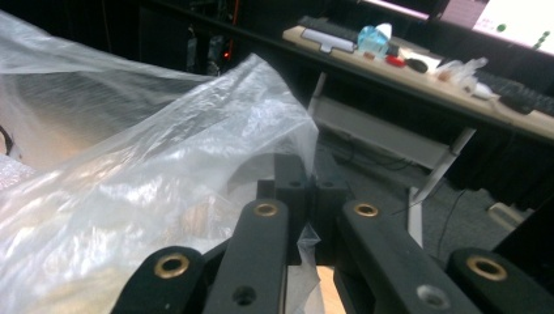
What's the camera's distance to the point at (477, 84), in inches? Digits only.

36.5

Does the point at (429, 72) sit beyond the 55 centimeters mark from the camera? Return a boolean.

True

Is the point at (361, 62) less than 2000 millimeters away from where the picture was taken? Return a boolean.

True

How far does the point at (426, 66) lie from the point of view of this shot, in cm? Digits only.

101.9

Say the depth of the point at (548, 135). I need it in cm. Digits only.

84.6

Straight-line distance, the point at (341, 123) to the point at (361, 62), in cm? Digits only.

62.7

